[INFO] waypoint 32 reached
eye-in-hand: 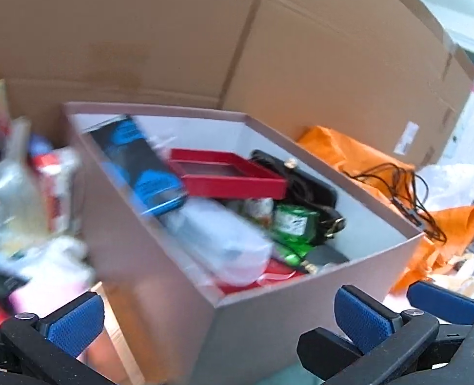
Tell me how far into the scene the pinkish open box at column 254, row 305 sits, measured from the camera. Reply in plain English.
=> 18.3 centimeters, roughly.
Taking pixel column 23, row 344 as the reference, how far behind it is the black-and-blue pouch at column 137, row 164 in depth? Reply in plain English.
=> Something like 23.7 centimeters.
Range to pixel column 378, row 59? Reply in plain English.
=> The camera is 64.7 centimeters from pixel column 378, row 59.
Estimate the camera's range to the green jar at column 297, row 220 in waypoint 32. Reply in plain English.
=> About 36.7 centimeters.
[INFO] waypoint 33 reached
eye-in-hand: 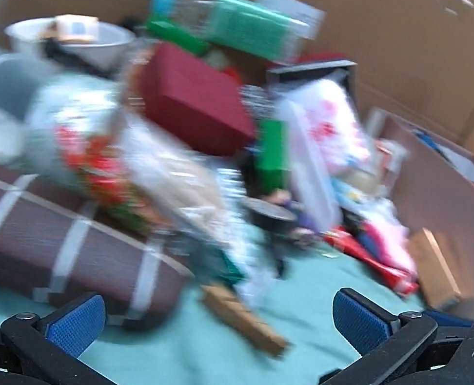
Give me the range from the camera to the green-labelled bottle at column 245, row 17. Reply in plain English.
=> It's roughly 34.4 centimeters from the lens.
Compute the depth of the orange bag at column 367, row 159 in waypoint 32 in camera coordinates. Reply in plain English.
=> 69.9 centimeters.
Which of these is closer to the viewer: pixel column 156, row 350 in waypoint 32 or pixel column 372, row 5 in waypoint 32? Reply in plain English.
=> Pixel column 156, row 350 in waypoint 32, it seems.
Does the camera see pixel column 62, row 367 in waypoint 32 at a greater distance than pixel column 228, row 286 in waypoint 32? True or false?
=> False.
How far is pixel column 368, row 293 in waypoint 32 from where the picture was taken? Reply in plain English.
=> Roughly 30.7 centimeters from the viewpoint.
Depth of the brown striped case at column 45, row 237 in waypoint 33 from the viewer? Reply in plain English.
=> 15.8 centimeters from the camera.
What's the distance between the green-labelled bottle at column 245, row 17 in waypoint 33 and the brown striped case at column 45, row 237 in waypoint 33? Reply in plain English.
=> Approximately 29.1 centimeters.
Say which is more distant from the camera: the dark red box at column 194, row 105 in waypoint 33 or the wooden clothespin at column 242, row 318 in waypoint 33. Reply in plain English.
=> The dark red box, I'd say.
